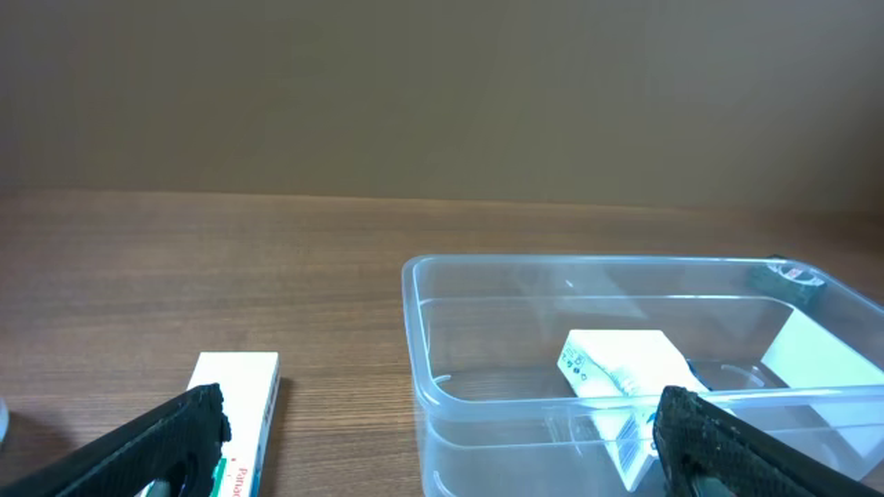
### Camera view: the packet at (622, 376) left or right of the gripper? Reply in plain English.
To line up with the packet at (622, 376), the gripper must shift right.

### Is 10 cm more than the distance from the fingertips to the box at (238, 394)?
Nope

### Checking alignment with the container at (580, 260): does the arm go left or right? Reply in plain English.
Horizontally, the container at (580, 260) is offset from the gripper to the right.

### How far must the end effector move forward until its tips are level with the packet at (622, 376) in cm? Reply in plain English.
The gripper's remaining advance to be level with the packet at (622, 376) is 15 cm.

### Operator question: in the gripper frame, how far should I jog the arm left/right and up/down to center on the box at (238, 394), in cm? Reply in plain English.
The sideways and vertical offset from the gripper's axis to the box at (238, 394) is 13 cm left and 13 cm down.

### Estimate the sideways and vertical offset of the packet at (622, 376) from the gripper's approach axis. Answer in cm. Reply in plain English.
The alignment correction needed for the packet at (622, 376) in gripper coordinates is 11 cm right and 12 cm down.

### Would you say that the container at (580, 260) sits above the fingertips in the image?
Yep.

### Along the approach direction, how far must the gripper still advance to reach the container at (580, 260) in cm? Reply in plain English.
The approach depth from the fingertips to the container at (580, 260) is about 21 cm.

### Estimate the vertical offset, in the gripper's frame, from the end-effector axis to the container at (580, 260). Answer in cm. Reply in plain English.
The up/down move of the end effector in its own frame that lines it up with the container at (580, 260) is 7 cm down.

